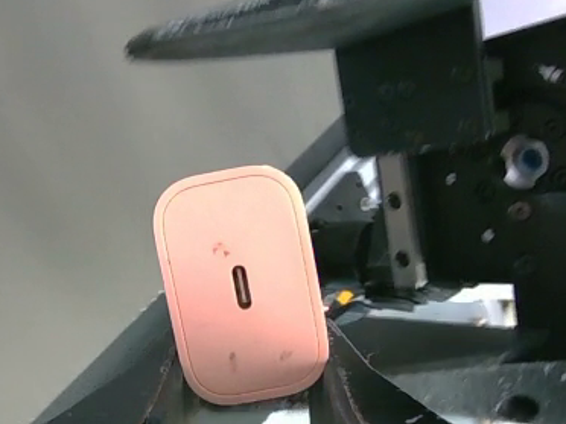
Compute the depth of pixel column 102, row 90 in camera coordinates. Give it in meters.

The camera is 0.400 m from pixel column 102, row 90.

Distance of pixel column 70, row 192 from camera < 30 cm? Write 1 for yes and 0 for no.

0

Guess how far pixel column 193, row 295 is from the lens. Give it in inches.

It's roughly 4.2 in from the lens.

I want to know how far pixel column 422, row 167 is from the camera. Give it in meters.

The camera is 0.197 m from pixel column 422, row 167.

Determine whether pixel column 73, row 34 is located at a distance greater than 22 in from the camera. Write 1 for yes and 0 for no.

0

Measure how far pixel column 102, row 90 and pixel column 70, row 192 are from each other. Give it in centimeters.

I get 7.4 cm.

